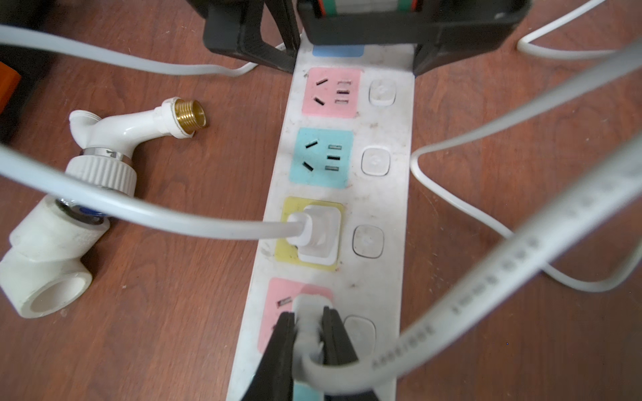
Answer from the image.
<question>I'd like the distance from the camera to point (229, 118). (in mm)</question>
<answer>Its depth is about 180 millimeters.</answer>
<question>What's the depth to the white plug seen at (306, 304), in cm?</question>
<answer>The white plug seen at (306, 304) sits about 10.0 centimeters away.</answer>
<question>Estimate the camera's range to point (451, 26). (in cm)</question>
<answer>7.4 centimeters, roughly.</answer>
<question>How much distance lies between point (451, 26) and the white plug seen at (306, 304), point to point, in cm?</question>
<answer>It's about 11.1 centimeters.</answer>
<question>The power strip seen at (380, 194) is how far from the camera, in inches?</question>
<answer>Its depth is about 4.6 inches.</answer>
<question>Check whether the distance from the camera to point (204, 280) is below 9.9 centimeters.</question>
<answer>no</answer>
